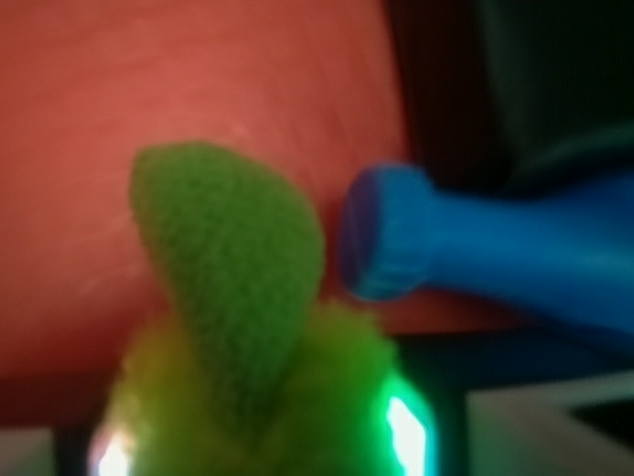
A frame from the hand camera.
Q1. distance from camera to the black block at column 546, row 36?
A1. 66 millimetres

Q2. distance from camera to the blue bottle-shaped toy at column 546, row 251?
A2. 61 millimetres

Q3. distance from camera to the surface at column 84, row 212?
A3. 72 millimetres

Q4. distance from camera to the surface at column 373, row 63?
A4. 84 millimetres

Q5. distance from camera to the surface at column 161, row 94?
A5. 75 millimetres

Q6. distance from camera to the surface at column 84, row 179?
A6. 72 millimetres

